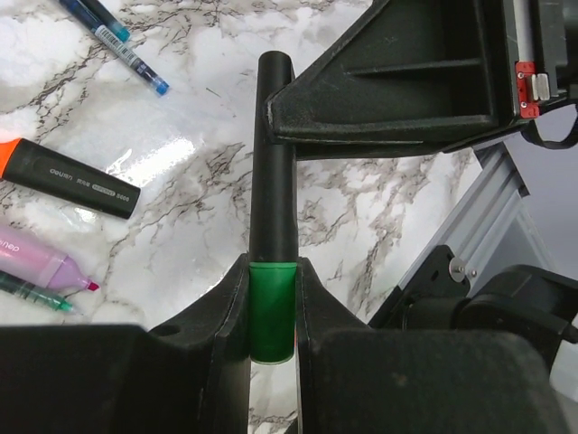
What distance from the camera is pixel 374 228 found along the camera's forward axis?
14.45 inches

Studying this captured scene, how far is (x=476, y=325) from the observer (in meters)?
0.271

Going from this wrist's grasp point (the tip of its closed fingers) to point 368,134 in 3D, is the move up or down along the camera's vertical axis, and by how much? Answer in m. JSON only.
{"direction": "up", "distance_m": 0.050}

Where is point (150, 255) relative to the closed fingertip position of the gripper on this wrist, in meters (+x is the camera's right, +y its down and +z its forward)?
(-0.094, 0.006, 0.102)

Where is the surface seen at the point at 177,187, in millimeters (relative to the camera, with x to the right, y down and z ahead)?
(-86, -26, 268)

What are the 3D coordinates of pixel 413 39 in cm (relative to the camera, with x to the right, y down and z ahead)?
(4.6, -6.9, 13.3)

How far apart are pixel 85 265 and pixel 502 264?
49.3 centimetres

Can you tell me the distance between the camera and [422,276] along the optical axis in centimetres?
38.7

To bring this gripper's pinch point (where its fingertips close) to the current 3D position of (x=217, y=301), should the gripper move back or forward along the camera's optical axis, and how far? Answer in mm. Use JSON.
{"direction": "back", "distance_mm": 53}

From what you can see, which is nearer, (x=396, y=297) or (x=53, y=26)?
(x=53, y=26)

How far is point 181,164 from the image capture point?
27.2cm

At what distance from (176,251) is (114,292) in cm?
4.9

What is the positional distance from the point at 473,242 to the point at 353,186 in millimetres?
204

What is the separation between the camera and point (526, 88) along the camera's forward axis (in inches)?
4.70

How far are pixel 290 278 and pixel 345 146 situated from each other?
2.23 inches

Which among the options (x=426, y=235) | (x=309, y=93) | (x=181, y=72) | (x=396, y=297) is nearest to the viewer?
(x=309, y=93)

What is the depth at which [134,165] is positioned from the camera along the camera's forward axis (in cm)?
25.3

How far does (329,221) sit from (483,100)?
0.220m

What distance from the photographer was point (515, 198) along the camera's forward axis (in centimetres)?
51.8

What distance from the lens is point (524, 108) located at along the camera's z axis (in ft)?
0.391

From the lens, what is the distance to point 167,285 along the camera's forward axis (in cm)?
25.5

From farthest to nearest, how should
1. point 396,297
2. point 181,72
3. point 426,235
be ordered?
point 426,235
point 396,297
point 181,72

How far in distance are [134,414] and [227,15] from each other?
345 mm

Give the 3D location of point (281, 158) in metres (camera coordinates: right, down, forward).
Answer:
(-0.004, -0.022, 0.124)

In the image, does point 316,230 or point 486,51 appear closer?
point 486,51

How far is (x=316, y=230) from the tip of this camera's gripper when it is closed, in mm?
183
